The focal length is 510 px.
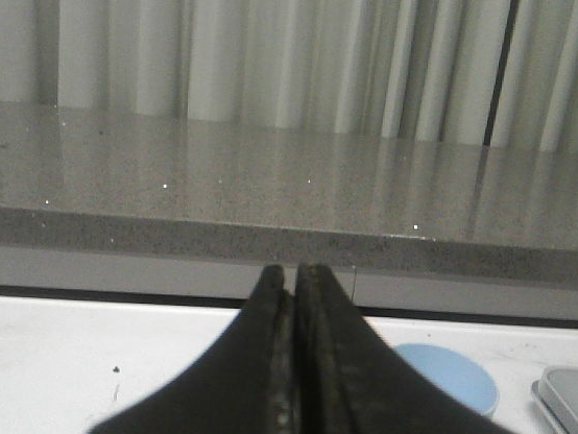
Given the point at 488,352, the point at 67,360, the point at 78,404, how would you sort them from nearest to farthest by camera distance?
the point at 78,404
the point at 67,360
the point at 488,352

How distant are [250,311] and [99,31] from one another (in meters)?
1.11

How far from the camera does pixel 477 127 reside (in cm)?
115.4

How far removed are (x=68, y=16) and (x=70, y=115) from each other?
0.672ft

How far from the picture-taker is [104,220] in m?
0.52

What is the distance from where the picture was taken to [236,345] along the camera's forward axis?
85 millimetres

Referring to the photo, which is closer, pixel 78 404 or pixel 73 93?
pixel 78 404

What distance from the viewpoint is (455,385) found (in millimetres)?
365

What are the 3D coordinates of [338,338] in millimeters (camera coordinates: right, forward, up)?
(8, 86, -20)

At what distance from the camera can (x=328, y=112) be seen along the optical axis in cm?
114.0

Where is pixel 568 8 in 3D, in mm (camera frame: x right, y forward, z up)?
(600, 1072, 447)

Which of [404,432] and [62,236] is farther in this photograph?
[62,236]

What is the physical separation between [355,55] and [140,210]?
693 mm

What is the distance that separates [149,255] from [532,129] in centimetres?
98.2

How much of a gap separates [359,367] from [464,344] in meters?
0.50

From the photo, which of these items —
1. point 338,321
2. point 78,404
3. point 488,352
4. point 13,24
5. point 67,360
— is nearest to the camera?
point 338,321

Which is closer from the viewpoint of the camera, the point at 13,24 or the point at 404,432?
the point at 404,432

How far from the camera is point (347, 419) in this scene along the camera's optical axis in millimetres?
66

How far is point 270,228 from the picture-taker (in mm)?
530

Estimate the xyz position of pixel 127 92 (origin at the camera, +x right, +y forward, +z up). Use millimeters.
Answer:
(-350, 1108, 271)

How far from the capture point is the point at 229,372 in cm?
7.6

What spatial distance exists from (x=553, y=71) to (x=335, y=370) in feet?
4.08

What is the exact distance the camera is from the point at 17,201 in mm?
532
